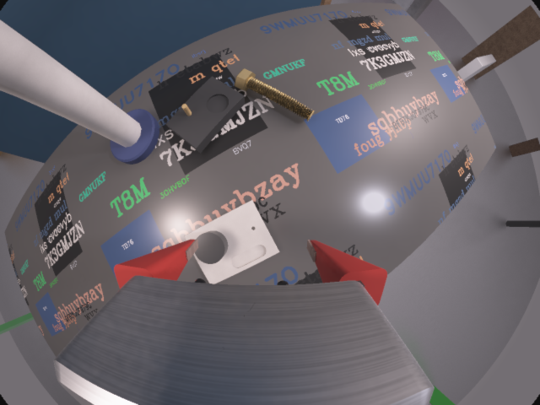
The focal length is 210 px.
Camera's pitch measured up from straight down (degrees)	4
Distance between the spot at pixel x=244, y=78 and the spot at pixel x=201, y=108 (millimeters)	76
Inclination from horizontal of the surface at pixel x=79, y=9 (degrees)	90
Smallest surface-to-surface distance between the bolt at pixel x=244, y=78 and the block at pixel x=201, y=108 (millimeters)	9
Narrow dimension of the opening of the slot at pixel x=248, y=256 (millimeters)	17
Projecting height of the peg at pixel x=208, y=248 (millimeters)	27
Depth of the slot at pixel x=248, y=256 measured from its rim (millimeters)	4
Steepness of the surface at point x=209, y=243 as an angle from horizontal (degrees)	0
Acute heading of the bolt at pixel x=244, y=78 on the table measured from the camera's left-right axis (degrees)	32
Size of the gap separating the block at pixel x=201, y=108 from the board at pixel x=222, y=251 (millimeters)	95
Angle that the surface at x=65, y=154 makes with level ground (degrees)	0
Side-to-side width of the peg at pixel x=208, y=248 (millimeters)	39
